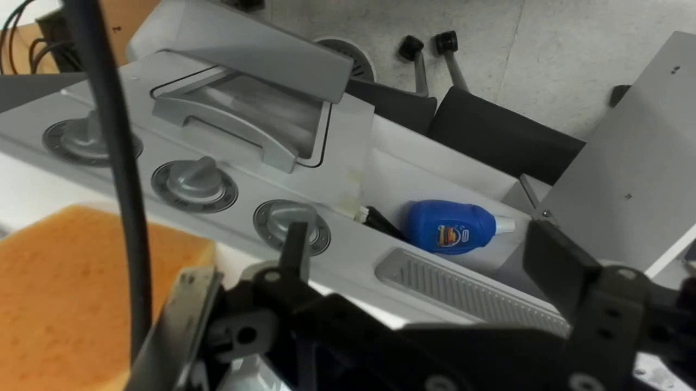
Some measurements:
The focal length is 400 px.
Measured across, the blue toy bottle at column 448, row 227 comes to 2.6 inches.
The longest visible dimension of the blue toy bottle at column 448, row 227 is 4.6 inches.
The depth of the blue toy bottle at column 448, row 227 is 19.0 inches.
